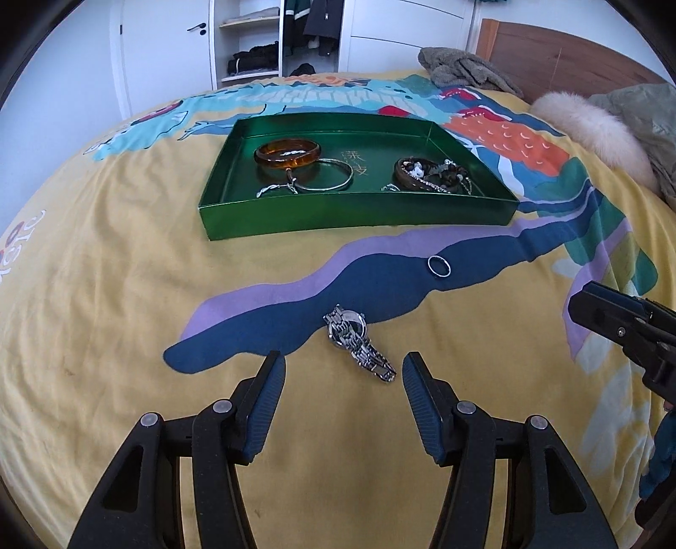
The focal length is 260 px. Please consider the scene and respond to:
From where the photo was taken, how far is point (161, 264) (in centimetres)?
17.4

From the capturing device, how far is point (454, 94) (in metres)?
0.533

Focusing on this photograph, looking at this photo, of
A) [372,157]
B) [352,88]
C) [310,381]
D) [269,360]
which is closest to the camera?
[269,360]

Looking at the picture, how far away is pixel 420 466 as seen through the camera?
111mm

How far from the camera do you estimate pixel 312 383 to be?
13.6 centimetres

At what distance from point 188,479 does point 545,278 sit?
316 mm

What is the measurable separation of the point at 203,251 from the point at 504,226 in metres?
0.287

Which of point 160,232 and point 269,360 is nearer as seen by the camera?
point 269,360

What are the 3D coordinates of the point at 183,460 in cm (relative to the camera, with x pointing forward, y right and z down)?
(10.0, -8.9, 9.6)

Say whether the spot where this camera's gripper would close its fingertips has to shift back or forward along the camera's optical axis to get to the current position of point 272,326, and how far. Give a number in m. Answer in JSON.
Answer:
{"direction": "forward", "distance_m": 0.022}

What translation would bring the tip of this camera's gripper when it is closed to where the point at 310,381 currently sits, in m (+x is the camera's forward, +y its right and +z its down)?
(0.006, -0.018, 0.017)

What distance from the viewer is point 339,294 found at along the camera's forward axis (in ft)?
0.549

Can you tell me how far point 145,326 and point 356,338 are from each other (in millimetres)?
148

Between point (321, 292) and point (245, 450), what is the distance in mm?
117

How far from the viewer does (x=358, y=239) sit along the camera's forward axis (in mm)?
198

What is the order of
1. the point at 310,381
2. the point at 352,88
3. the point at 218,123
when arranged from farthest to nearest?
1. the point at 352,88
2. the point at 218,123
3. the point at 310,381

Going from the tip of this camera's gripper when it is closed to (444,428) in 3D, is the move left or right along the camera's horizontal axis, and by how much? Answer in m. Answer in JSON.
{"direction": "right", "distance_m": 0.032}

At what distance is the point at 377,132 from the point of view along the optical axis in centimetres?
34.3

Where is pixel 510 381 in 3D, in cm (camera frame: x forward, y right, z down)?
(13.8, 11.0, 6.2)

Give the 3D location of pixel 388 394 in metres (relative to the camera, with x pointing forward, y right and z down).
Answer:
(0.135, 0.025, 0.059)

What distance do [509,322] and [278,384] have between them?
165 millimetres

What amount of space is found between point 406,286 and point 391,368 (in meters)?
0.061

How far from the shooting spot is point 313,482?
0.104 metres

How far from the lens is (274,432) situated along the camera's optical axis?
0.119 metres

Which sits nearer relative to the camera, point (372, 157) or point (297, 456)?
point (297, 456)

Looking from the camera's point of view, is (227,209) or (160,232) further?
(160,232)

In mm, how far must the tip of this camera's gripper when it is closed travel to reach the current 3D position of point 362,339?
21
